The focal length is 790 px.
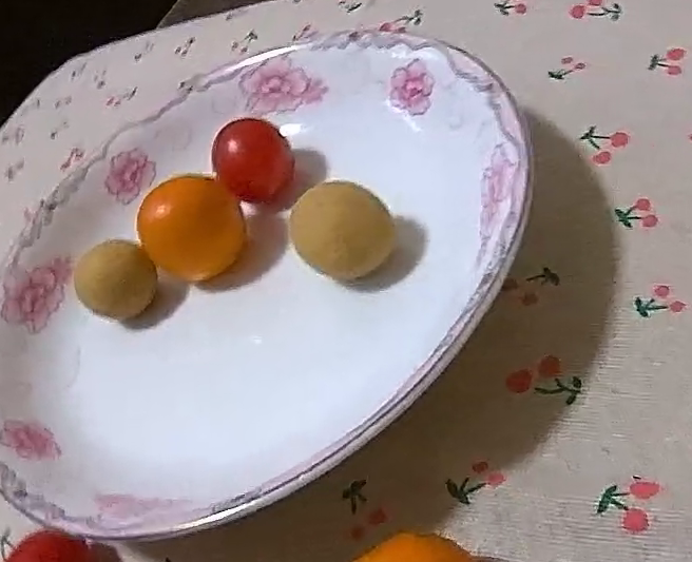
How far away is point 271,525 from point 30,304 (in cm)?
12.6

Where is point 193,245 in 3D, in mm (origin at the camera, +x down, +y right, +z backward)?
(-11, -46, -235)

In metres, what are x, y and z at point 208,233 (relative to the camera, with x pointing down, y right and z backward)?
(-0.015, -0.041, -0.235)

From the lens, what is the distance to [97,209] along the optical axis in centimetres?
28.1

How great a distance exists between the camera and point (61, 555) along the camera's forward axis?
18.6 cm

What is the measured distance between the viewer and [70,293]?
266 millimetres

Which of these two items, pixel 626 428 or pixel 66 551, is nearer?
pixel 626 428

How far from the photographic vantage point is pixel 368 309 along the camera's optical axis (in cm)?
21.5

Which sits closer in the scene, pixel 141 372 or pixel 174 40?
pixel 141 372

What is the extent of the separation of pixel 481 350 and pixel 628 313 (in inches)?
1.53

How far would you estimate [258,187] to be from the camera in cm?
25.2

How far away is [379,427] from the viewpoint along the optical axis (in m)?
0.15

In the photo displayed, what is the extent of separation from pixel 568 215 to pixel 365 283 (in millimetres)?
61

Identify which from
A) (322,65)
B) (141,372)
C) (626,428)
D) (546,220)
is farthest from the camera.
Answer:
(322,65)

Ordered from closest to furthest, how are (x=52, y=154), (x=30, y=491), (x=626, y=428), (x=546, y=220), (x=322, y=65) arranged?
1. (x=626, y=428)
2. (x=30, y=491)
3. (x=546, y=220)
4. (x=322, y=65)
5. (x=52, y=154)

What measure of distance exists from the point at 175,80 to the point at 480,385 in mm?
251

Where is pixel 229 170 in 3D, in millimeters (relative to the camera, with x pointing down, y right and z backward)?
(-36, -37, -252)

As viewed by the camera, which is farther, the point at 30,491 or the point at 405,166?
the point at 405,166

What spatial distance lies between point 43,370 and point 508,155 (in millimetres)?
159

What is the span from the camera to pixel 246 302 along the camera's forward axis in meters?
0.24

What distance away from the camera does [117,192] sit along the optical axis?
0.28m

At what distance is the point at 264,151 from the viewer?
9.87 inches

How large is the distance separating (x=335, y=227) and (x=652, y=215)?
3.39 inches
